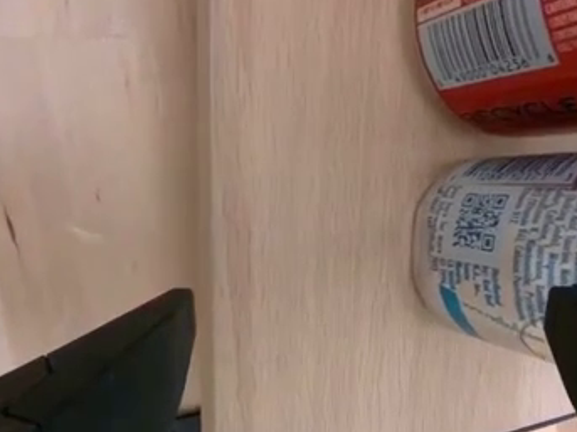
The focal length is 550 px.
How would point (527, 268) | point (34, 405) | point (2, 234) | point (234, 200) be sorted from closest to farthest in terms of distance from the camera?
point (34, 405), point (527, 268), point (234, 200), point (2, 234)

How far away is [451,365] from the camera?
0.161 meters

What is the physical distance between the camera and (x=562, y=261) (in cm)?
10.4

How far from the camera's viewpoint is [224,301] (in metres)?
0.132

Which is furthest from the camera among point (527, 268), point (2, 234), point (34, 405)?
point (2, 234)

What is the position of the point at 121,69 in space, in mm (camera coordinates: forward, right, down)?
(162, -48, -43)

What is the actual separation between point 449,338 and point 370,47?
3.46 inches

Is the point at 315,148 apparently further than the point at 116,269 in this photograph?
No

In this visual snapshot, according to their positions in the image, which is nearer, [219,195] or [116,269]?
[219,195]

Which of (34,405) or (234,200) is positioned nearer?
(34,405)

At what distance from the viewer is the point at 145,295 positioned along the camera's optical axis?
16.8 centimetres

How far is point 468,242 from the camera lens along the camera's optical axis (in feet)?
0.419

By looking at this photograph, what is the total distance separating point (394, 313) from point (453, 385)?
33mm

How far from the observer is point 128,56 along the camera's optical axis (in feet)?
0.532

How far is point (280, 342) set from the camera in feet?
0.452

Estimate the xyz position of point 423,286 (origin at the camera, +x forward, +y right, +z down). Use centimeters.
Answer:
(14.7, 3.7, 1.9)

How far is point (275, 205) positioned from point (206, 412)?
5.4 cm

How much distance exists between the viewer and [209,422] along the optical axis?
134 mm

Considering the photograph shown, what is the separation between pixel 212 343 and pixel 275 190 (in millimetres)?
40

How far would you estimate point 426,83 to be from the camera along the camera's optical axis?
15.3 cm

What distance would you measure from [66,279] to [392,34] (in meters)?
0.115

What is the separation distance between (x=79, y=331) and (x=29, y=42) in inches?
3.22

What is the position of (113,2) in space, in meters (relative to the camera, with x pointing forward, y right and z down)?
(0.160, -0.050, -0.062)
